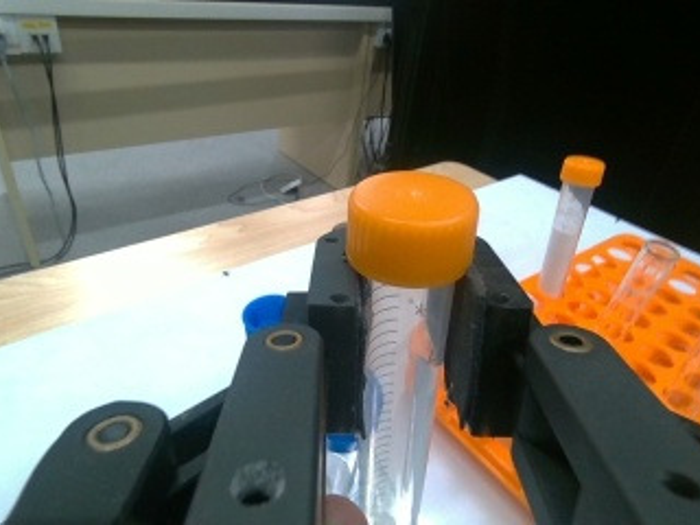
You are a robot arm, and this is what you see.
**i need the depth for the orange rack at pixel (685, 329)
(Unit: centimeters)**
Estimated at 28.5 cm.

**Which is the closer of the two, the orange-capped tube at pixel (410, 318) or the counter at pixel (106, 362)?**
Pretty sure it's the orange-capped tube.

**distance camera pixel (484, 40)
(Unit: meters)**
It's about 1.285 m away.

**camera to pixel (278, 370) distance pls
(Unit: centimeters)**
The depth is 6.6 cm.

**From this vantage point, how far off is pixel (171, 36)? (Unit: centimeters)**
Pixel (171, 36) sits about 131.0 cm away.

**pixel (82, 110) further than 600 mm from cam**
Yes

